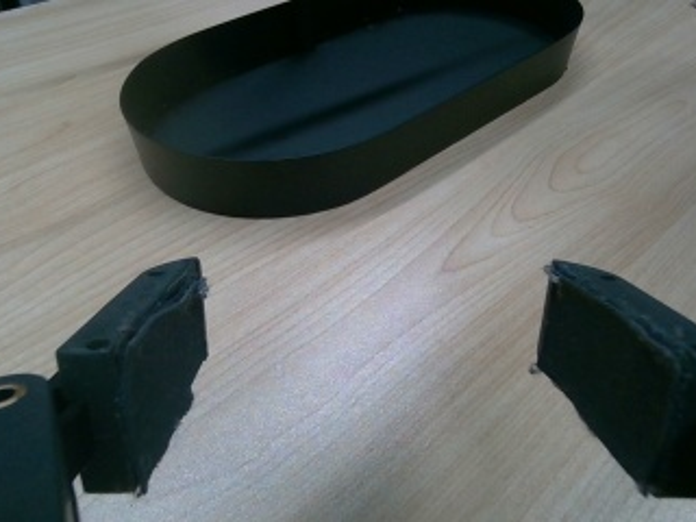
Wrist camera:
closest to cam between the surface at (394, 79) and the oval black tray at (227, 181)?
The oval black tray at (227, 181), it seems.
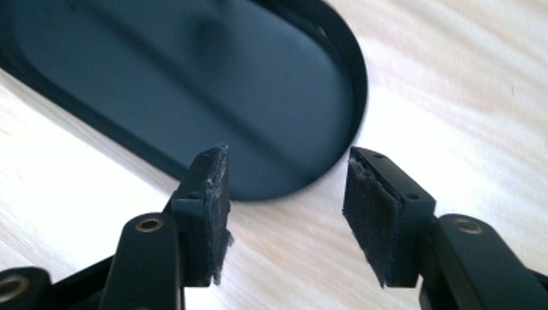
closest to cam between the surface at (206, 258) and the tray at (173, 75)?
The surface at (206, 258), it seems.
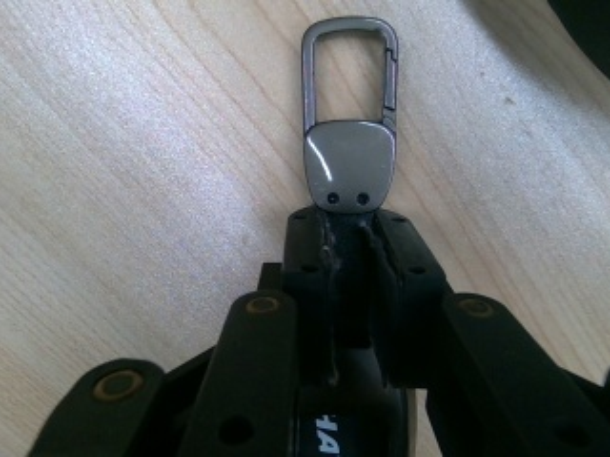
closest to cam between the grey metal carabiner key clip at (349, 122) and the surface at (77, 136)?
The grey metal carabiner key clip at (349, 122), it seems.
